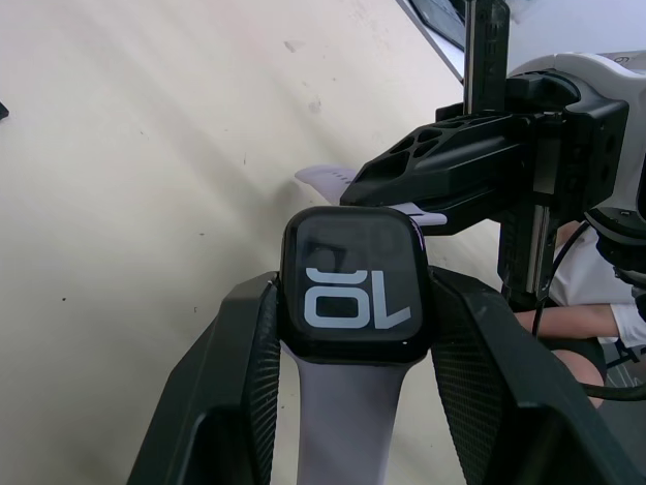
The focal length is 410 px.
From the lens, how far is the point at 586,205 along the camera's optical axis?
0.142m

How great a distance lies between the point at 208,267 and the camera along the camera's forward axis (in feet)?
0.487

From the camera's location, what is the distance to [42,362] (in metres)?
0.102

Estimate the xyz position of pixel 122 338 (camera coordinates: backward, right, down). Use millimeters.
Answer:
(-117, -58, 28)

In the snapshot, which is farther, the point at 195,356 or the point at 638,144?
the point at 638,144

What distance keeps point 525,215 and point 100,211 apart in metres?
0.147

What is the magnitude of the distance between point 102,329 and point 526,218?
145 mm

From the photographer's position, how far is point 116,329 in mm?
118

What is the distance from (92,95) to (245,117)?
0.071m

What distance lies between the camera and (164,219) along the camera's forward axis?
0.478ft

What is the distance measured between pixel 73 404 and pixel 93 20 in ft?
0.498

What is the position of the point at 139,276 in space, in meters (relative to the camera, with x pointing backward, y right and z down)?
(-0.130, -0.059, 0.011)

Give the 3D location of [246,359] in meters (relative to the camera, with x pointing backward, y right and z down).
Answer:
(-0.064, -0.012, 0.018)

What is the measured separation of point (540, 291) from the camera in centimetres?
16.1

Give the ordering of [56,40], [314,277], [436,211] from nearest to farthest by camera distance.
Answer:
[314,277], [436,211], [56,40]

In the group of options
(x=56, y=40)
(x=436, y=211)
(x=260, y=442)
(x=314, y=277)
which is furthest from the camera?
(x=56, y=40)

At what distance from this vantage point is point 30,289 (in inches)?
4.28

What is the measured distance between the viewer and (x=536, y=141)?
13.7 centimetres

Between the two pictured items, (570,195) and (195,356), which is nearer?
(195,356)

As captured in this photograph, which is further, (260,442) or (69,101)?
(69,101)

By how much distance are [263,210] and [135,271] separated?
0.065 m

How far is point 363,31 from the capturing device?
1.220ft

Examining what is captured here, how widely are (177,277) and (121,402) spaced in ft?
0.142
